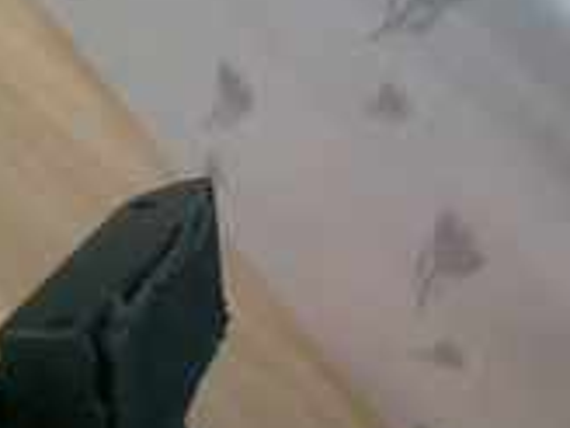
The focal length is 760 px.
Between the surface at x=338, y=151 and the surface at x=519, y=196, the one closer to the camera is the surface at x=519, y=196.
Between the surface at x=255, y=280 and the surface at x=460, y=231, the one closer to the camera is the surface at x=460, y=231.
Between the surface at x=460, y=78 and the surface at x=46, y=220, the one closer to the camera is the surface at x=460, y=78.
The camera's distance to the surface at x=446, y=391 comes out to 0.247 m.
The vector from the surface at x=446, y=391 to the surface at x=460, y=78 has a length of 0.118 m.
Between the surface at x=255, y=280 and the surface at x=46, y=220, the distance is 0.083 m.
